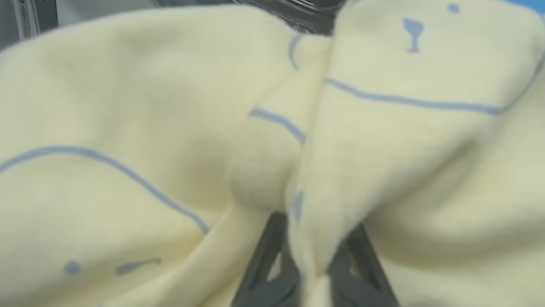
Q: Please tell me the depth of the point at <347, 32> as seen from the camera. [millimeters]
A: Its depth is about 100mm.
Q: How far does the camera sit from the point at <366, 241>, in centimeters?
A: Around 8.8cm.
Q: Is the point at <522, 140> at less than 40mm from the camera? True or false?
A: false
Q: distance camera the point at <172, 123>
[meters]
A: Looks like 0.112m.
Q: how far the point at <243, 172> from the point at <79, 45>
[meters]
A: 0.049m or so.
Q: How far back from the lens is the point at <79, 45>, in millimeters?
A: Close to 114mm.
